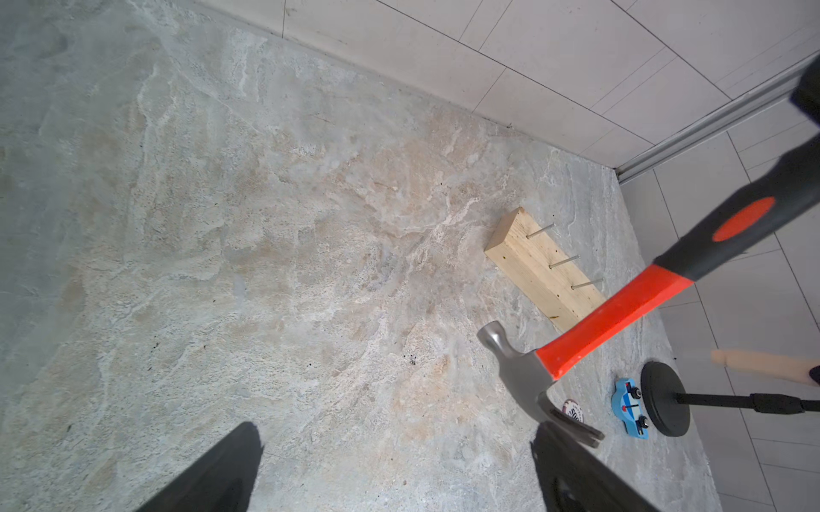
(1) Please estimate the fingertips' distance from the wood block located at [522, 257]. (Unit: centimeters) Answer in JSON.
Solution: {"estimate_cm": 35}
